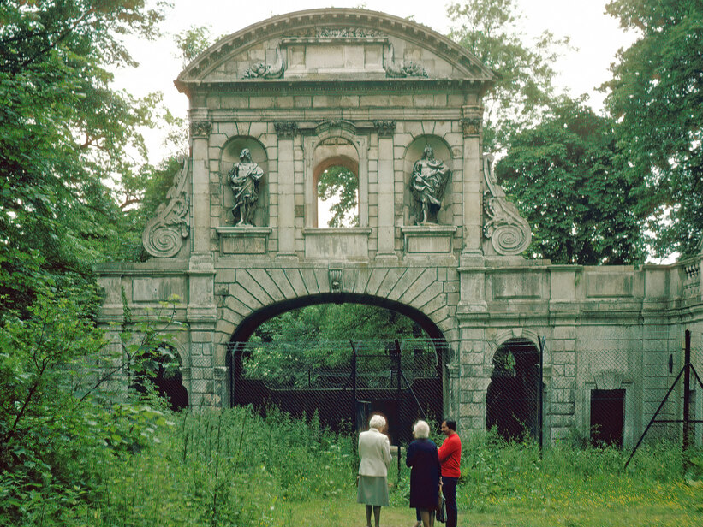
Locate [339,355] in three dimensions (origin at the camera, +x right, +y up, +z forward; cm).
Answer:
(-45, -343, 3064)

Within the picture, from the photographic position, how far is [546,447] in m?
16.8

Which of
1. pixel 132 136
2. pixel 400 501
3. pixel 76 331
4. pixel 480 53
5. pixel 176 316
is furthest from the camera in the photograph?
pixel 480 53

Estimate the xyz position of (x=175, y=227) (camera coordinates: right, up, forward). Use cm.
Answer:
(-398, 81, 1854)

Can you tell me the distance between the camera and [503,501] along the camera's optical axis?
12.5 m

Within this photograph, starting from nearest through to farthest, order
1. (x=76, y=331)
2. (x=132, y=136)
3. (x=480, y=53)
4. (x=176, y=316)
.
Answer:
1. (x=76, y=331)
2. (x=176, y=316)
3. (x=132, y=136)
4. (x=480, y=53)

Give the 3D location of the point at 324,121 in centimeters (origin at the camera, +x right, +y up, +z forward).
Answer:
(-62, 322, 1863)

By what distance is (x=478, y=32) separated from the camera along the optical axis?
29406 mm

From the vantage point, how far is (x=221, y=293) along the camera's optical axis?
18.3m

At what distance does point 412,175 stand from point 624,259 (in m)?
10.9

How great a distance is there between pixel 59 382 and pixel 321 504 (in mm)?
5114

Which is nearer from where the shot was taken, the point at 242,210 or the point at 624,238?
the point at 242,210

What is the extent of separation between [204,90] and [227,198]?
2514 millimetres

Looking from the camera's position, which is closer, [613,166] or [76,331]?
[76,331]

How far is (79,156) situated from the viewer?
65.1 ft

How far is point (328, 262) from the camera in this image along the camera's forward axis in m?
18.4

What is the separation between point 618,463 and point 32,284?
10543 millimetres

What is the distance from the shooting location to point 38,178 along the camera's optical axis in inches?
650

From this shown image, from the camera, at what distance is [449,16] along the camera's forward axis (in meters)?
30.8

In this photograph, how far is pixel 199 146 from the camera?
1868cm

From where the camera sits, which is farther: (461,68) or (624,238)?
(624,238)

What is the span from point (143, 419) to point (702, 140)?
52.5ft

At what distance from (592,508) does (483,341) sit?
712cm
